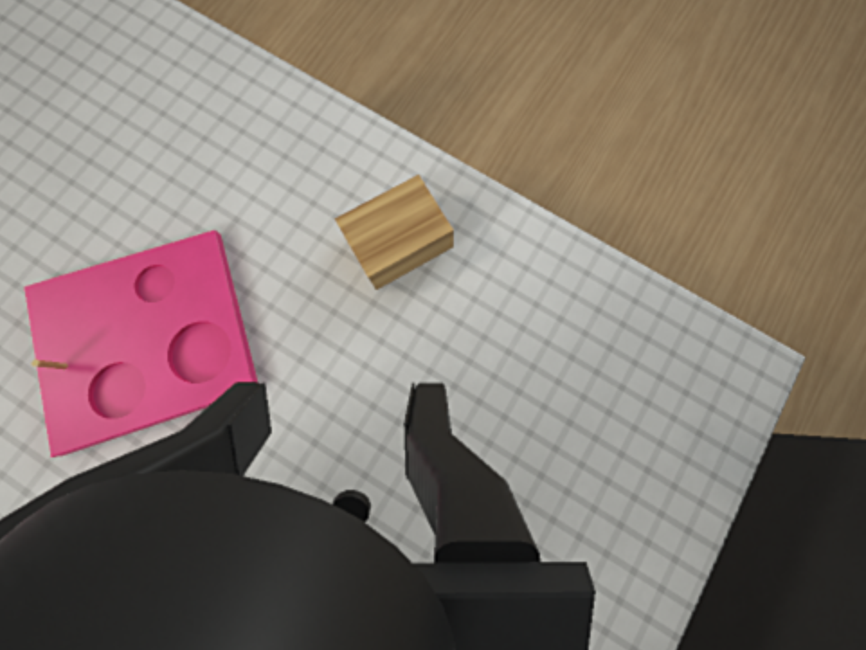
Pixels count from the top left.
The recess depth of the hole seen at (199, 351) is 6 millimeters.
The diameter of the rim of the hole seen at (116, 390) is 35 millimeters.
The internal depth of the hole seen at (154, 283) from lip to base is 4 millimeters.
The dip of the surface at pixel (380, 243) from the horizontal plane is 0°.
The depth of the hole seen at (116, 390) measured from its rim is 5 millimeters.
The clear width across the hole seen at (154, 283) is 25 millimeters.
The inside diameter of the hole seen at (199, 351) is 39 millimeters.
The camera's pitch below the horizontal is 79°.
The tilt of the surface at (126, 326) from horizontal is 0°.
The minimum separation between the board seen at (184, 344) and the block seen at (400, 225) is 80 millimeters.
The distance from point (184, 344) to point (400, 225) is 159 millimeters.
